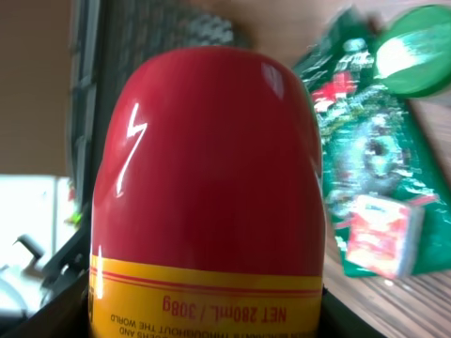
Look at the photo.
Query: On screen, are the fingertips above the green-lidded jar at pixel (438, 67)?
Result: no
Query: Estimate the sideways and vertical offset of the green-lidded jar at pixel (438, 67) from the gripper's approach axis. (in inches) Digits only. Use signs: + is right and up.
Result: [6.9, 1.9]
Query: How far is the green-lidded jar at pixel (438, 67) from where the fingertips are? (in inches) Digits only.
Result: 9.5
